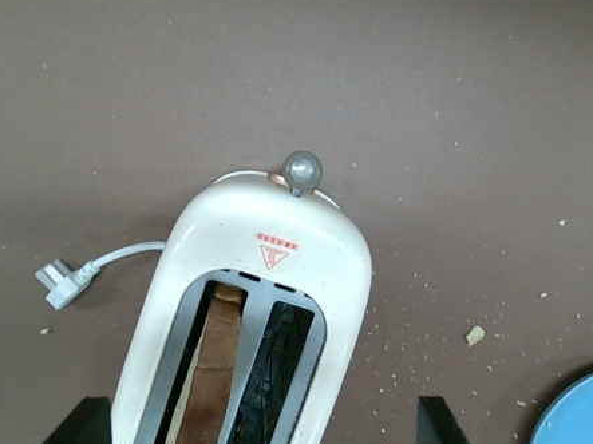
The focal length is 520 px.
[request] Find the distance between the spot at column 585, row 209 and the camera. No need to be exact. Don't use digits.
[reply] four hundred seventy-two millimetres
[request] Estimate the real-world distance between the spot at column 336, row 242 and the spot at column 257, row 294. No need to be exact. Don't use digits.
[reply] fifty-five millimetres
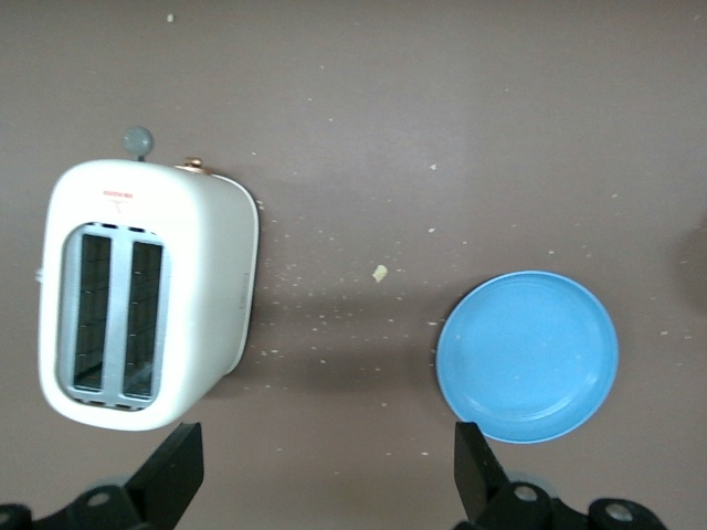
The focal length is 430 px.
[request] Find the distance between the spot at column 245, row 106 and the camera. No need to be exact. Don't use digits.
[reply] four hundred seventy millimetres
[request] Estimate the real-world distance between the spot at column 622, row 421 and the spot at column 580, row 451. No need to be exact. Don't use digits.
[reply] sixty millimetres
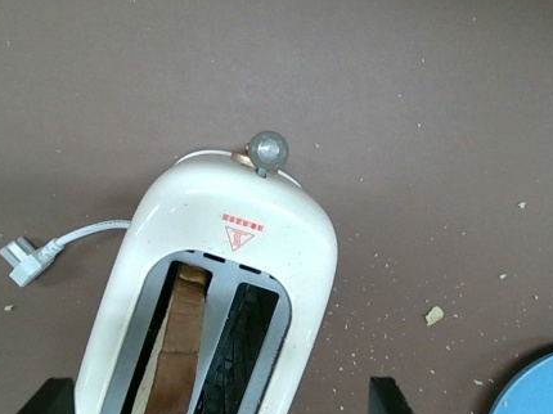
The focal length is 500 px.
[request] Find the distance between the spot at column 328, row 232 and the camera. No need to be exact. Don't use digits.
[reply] two hundred ninety-six millimetres
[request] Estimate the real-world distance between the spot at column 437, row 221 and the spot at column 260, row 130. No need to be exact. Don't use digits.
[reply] one hundred eighty-three millimetres
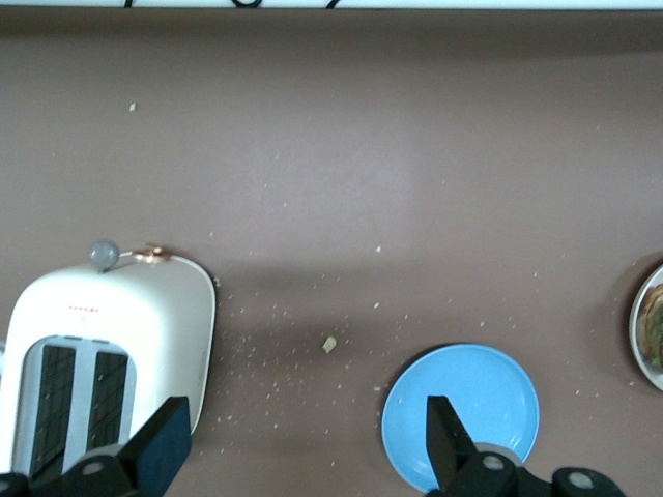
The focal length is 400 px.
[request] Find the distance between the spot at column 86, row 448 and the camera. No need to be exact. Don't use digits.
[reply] three hundred twenty-six millimetres
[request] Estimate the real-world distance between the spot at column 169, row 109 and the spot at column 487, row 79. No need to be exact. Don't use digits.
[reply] three hundred seventy-seven millimetres
